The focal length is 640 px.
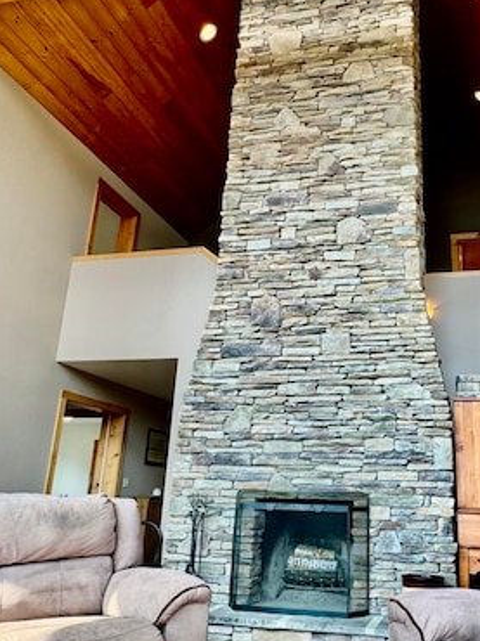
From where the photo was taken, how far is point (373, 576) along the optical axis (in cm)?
413

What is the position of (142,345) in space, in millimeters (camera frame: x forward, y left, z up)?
(6487, 914, -242)

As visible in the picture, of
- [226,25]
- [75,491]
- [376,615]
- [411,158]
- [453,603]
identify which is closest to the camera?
[453,603]

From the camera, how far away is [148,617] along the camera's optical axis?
294cm

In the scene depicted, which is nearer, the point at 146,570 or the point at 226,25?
the point at 146,570

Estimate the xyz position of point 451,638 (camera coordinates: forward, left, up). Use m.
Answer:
(2.41, -0.82, -1.22)

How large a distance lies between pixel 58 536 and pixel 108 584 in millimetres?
351

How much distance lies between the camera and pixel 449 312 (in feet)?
19.5

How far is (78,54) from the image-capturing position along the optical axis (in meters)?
6.40

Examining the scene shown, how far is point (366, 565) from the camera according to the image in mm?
4165

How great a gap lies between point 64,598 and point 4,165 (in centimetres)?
430

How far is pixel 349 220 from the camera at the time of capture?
4979mm

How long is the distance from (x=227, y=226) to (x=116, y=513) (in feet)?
8.49

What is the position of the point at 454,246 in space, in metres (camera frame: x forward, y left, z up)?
(7.72, -2.72, 0.93)

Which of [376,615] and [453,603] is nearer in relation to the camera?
[453,603]

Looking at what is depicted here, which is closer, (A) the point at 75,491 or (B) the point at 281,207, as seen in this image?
(B) the point at 281,207

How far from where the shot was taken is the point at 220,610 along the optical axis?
435 cm

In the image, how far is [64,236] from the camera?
277 inches

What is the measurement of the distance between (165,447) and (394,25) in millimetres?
5900

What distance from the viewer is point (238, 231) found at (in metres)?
5.30

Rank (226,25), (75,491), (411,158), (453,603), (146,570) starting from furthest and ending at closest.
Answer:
(75,491)
(226,25)
(411,158)
(146,570)
(453,603)

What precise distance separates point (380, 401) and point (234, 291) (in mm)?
1466

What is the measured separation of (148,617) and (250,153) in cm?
383
